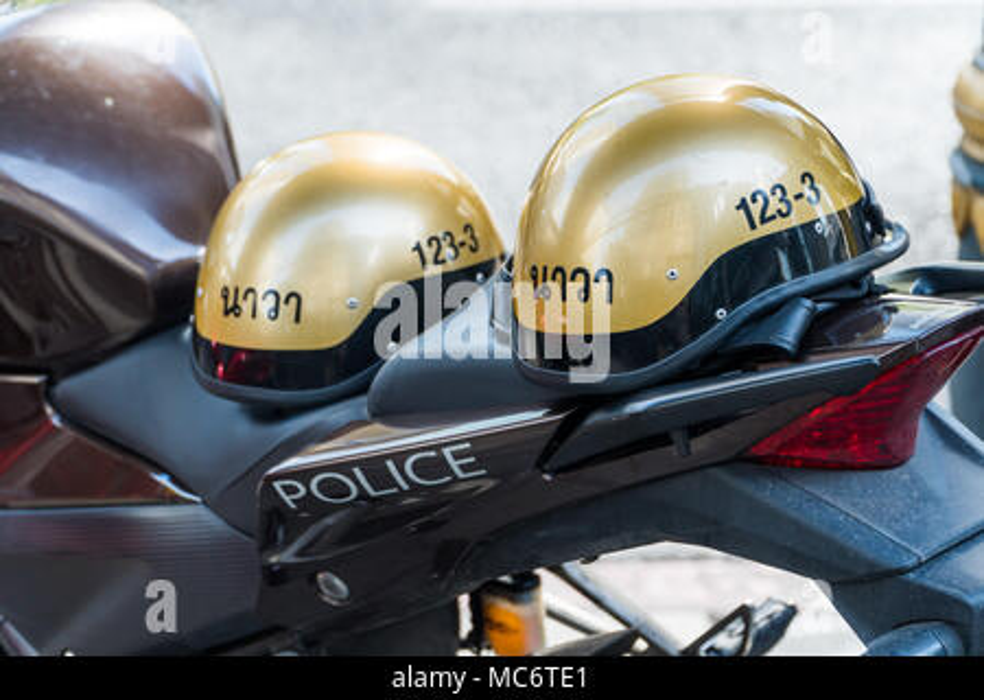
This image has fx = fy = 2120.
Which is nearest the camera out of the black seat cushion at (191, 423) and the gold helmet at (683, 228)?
The gold helmet
